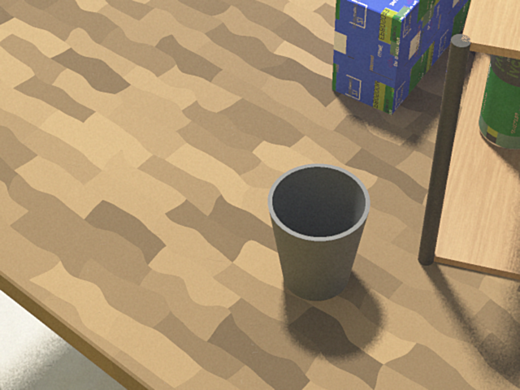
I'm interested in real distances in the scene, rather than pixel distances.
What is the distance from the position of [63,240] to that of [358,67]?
279 mm

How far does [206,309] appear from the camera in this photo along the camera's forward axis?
0.788 m

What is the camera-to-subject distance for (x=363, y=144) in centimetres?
89.5

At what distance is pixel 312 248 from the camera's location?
2.400ft

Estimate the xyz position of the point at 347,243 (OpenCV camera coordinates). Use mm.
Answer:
(59, 33, 736)

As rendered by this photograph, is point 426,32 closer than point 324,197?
No

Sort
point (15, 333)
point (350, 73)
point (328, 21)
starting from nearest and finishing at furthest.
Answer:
1. point (350, 73)
2. point (328, 21)
3. point (15, 333)

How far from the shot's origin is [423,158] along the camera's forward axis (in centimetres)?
88.3

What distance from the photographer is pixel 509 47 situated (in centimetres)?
65.0

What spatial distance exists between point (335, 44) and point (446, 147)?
21.4 centimetres

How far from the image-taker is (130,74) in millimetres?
956

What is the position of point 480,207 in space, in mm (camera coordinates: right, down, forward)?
(170, 10, 840)

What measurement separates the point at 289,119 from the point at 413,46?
0.118 metres

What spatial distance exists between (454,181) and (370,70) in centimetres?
11.7

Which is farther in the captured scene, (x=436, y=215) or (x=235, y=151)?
(x=235, y=151)

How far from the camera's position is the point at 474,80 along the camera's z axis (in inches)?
36.77

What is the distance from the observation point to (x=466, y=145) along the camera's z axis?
0.883m

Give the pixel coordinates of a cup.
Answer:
[318, 214]
